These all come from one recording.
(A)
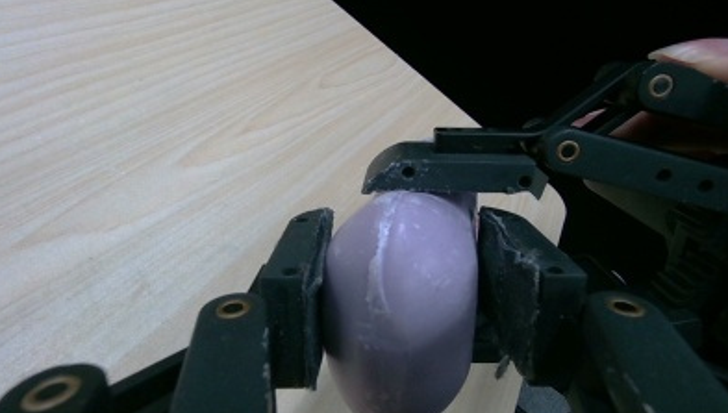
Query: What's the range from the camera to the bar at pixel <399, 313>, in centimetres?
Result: About 7.1 cm
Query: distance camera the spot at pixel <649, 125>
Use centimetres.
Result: About 9.9 cm
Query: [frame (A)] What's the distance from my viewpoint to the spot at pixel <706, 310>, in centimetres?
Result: About 10.6 cm
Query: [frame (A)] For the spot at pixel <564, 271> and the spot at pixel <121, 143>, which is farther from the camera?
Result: The spot at pixel <121, 143>
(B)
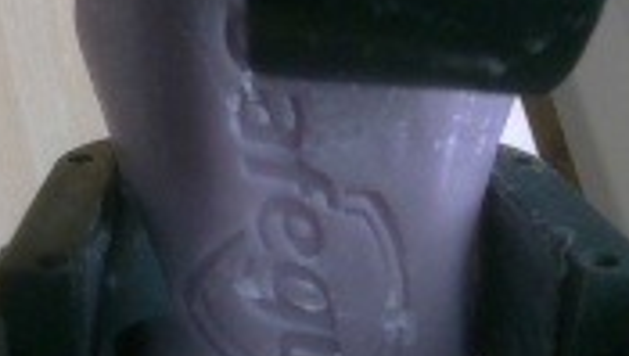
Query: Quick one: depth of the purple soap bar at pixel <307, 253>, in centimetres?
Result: About 7.1 cm
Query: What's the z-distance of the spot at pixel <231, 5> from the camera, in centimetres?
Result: About 6.6 cm
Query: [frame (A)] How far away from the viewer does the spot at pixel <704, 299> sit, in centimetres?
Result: About 10.7 cm
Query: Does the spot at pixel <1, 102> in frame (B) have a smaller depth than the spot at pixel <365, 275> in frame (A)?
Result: No
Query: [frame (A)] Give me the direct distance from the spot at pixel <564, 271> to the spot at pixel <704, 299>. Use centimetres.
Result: About 7.1 cm
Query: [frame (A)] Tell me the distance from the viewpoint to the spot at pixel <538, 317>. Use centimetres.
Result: About 7.0 cm
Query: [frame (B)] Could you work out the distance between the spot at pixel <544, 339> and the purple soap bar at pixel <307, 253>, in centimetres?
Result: About 2.2 cm
